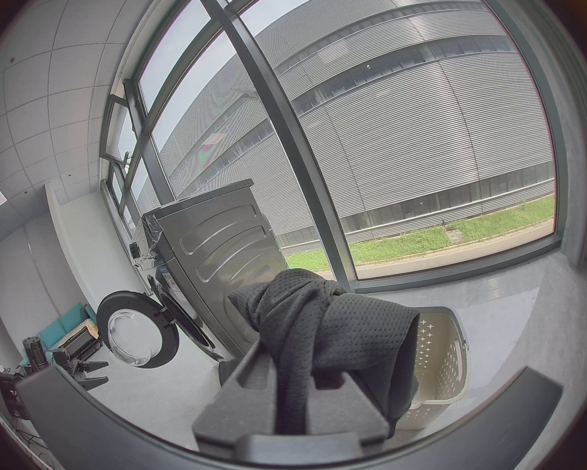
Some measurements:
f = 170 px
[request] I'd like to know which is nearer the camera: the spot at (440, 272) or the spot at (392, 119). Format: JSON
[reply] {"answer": "spot at (392, 119)"}
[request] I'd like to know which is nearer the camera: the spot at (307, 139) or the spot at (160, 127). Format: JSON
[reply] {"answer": "spot at (307, 139)"}
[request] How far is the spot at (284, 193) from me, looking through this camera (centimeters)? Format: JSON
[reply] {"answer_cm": 100.6}
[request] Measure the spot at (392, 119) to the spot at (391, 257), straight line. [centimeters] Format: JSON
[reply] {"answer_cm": 72.6}
